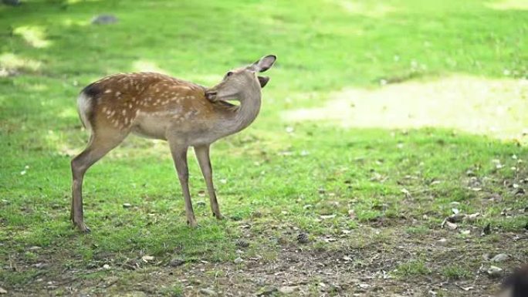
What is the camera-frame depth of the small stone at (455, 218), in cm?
1560.2
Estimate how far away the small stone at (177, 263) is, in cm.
1355.5
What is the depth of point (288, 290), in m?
12.500
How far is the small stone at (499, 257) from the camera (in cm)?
1336.7
